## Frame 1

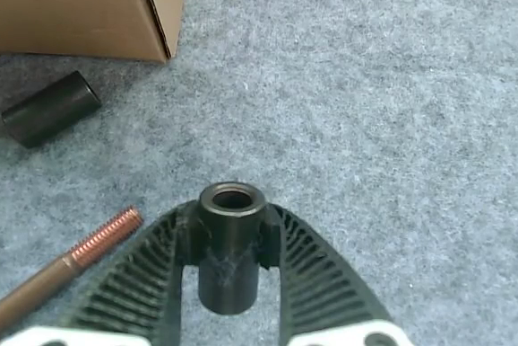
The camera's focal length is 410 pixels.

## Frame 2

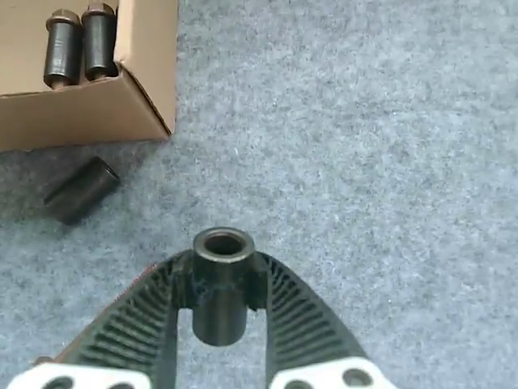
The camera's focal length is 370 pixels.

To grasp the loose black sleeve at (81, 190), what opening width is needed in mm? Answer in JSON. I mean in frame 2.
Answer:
{"result_mm": 19}
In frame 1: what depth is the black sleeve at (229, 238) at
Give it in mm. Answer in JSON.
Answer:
{"result_mm": 106}
